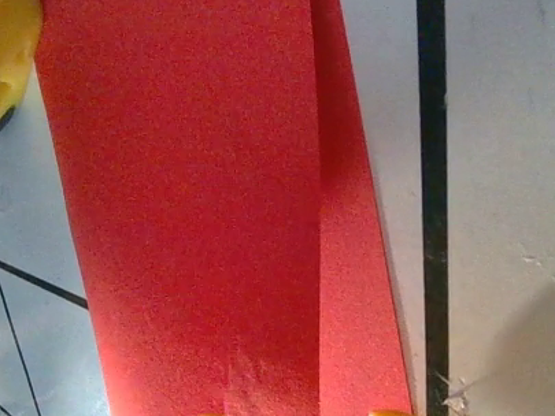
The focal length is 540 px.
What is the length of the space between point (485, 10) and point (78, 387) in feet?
0.62

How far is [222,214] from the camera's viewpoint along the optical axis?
0.354 feet

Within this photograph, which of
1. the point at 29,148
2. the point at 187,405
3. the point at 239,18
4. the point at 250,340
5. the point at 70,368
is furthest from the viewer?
the point at 70,368

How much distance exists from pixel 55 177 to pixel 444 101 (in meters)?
0.12

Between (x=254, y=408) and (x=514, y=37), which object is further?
(x=254, y=408)

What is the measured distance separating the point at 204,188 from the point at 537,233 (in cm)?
6.3

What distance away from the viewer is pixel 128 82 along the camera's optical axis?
118 millimetres

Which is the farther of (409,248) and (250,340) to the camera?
(250,340)

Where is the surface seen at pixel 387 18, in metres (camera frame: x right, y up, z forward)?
(0.015, 0.025, 0.074)

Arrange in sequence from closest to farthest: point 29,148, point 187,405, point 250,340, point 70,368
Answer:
point 250,340 < point 187,405 < point 29,148 < point 70,368

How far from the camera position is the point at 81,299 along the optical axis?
171mm

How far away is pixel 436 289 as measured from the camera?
3.14 inches

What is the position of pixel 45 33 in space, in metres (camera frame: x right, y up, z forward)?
(-0.057, 0.043, 0.136)

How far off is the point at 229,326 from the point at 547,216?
71 mm

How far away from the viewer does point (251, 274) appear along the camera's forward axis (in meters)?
0.11

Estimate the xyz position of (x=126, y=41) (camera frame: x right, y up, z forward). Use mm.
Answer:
(-31, 34, 114)

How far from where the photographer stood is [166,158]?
11.5cm

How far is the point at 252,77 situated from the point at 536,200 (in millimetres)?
49

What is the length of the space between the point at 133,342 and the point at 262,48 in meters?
0.10

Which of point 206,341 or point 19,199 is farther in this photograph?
point 19,199

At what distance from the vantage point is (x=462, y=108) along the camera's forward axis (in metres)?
0.07

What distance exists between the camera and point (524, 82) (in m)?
0.06

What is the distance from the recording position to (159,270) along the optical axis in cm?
13.0
